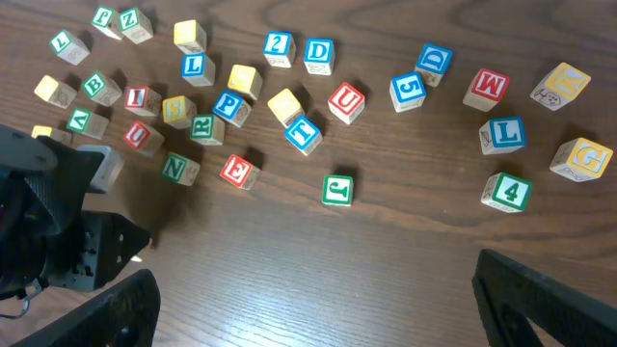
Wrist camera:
how far forward along the tool axis is the cube at (506, 193) relative to the finger tips
Give it in cm. Digits only. Answer: 19.3
Distance between end-effector fingertips and the blue-lettered block at (232, 109), in cm? Digits only. Answer: 30.7
From the jaws, how far left or right is the cube at (506, 193), in cm? Answer: right 19.2
